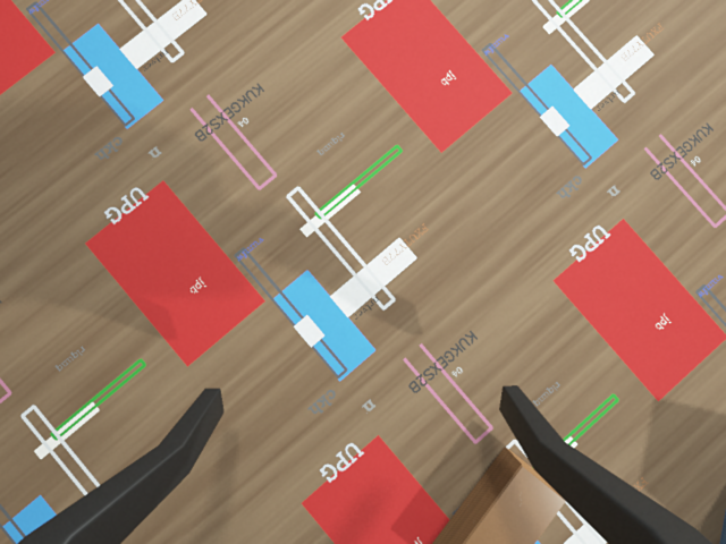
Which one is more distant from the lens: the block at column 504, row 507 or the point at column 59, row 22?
point at column 59, row 22
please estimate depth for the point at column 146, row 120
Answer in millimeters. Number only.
163
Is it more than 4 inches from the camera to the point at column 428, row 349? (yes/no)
Yes.
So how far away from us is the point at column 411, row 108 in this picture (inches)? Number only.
6.5
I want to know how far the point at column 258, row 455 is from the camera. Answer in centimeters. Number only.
15.7
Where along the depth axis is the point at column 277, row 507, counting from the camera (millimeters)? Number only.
156
